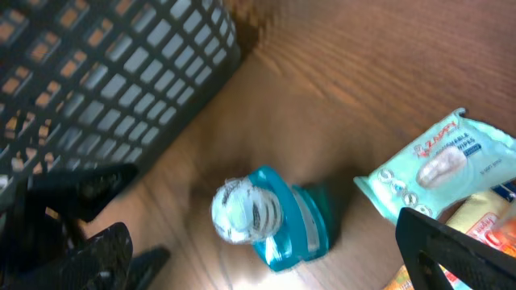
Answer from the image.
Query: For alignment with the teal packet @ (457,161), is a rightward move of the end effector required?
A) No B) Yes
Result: B
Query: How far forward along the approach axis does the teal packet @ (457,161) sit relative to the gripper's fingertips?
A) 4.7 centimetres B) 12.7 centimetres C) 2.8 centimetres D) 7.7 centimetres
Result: B
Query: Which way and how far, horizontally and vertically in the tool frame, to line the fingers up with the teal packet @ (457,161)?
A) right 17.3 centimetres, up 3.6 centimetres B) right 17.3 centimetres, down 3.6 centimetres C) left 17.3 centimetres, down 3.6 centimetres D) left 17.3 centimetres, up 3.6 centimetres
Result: B
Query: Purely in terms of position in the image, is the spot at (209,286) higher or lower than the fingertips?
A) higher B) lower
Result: B
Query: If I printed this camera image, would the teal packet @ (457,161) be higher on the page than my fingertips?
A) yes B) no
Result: A
